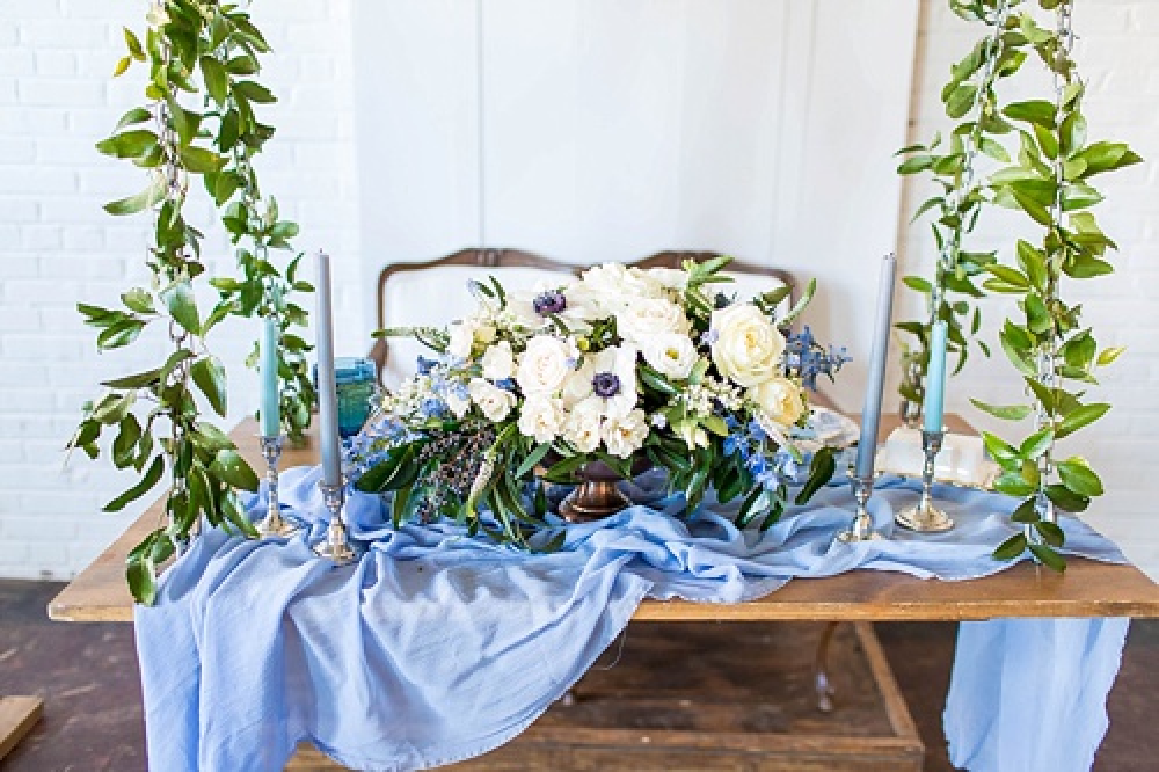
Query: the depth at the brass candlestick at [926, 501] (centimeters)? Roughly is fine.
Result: 208
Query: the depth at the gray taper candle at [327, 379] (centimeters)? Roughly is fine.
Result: 189
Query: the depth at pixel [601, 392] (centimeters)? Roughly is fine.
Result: 187
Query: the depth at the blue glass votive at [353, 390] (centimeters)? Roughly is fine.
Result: 230
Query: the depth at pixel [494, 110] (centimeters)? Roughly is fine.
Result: 301
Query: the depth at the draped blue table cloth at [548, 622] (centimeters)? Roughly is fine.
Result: 186
